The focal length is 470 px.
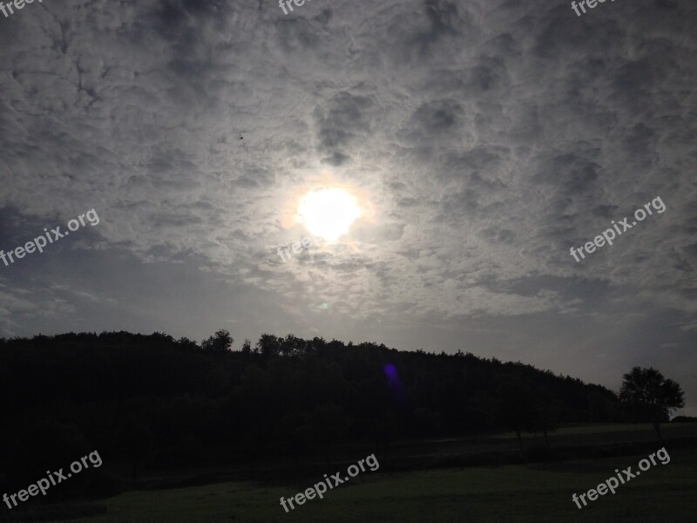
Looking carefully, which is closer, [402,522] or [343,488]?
[402,522]

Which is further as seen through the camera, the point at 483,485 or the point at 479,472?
the point at 479,472

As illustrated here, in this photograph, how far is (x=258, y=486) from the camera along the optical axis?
2486 inches

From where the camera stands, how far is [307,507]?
130 feet

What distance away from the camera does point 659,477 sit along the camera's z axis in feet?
140

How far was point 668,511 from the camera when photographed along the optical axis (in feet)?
91.0

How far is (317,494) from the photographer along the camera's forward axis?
48.3 meters

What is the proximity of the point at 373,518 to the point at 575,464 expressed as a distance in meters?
43.5

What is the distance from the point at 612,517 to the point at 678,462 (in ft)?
120

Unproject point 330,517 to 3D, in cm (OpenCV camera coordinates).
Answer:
(-129, 1853, 3375)

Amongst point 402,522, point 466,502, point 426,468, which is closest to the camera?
point 402,522

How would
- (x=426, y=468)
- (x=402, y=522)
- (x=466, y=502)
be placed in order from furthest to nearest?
(x=426, y=468)
(x=466, y=502)
(x=402, y=522)

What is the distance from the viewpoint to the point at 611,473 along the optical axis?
49.1 meters

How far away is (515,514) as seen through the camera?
98.6 ft

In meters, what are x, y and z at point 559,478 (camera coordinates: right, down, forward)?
(21.84, 22.38, 48.16)

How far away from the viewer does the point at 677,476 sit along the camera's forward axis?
42.5 meters

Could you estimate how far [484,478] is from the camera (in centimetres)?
5322

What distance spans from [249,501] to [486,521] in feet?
86.4

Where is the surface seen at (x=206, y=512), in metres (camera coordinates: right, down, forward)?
(-12.17, 21.39, 39.78)

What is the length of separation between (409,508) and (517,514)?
29.0 ft

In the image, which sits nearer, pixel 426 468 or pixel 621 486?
pixel 621 486

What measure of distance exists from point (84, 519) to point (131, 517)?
180 inches

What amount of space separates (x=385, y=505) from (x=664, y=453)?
46.3 metres
